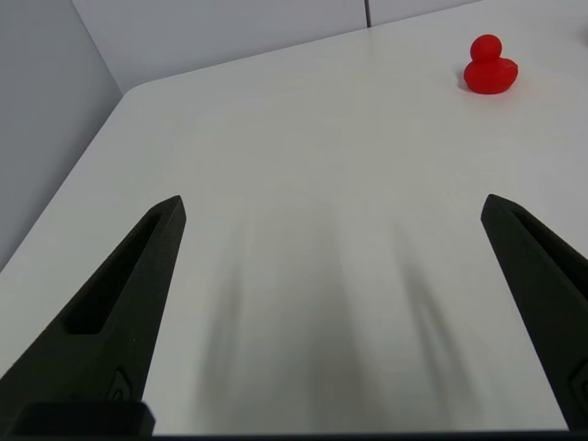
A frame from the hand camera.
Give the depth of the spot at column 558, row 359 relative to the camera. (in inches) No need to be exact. 3 in
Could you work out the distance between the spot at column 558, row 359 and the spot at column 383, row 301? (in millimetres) 136 mm
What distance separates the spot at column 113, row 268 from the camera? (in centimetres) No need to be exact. 9 cm
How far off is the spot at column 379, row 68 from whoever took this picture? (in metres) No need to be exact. 0.46 m
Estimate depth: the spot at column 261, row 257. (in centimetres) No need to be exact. 27 cm
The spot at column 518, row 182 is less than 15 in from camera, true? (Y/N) Y
